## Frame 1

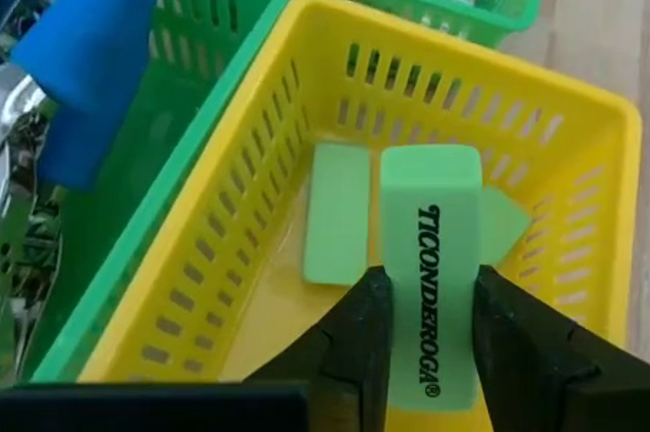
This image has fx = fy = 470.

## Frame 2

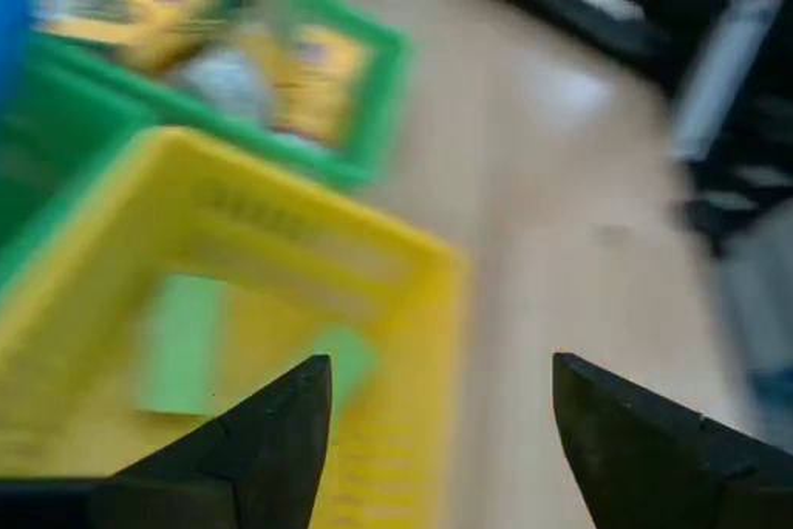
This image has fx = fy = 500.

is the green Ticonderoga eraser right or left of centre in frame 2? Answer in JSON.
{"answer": "left"}
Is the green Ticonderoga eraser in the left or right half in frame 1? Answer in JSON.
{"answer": "right"}
